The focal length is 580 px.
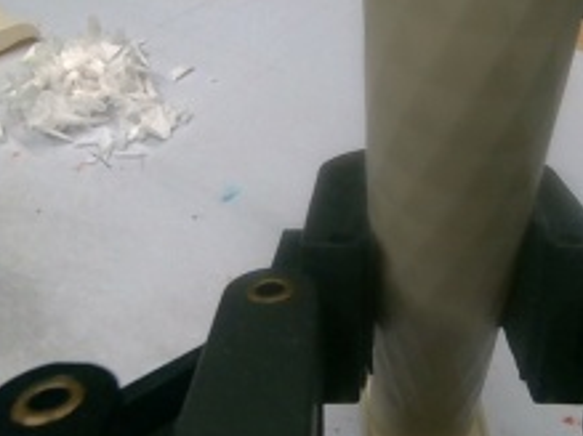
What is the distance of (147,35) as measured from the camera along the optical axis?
47.2 centimetres

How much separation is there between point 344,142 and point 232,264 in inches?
4.38

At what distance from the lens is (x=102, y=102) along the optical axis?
0.397 metres

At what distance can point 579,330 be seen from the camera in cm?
7.5

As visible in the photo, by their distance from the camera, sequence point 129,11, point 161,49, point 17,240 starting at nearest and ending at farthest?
point 17,240 → point 161,49 → point 129,11

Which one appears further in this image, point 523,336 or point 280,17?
point 280,17

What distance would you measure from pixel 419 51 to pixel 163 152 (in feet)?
1.027

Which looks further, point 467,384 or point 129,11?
point 129,11

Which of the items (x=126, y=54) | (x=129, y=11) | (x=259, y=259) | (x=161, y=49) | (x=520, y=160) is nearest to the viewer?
(x=520, y=160)

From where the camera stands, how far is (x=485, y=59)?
2.24 inches

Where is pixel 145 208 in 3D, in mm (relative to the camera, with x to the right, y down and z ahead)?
(-76, -6, 326)

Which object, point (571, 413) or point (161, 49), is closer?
point (571, 413)

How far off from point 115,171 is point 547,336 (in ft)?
1.011

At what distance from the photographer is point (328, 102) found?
385mm

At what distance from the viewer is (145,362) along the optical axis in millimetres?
256

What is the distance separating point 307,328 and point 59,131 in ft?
1.162

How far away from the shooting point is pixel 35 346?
26.9 centimetres

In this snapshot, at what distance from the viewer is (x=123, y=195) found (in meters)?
0.334

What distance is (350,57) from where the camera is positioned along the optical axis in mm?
428

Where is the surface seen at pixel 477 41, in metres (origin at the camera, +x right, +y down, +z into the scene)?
(0.019, -0.018, 0.056)

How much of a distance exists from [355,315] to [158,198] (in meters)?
0.264

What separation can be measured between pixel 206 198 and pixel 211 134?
60 millimetres

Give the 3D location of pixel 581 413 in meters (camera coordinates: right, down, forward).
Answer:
(0.113, 0.077, 0.215)
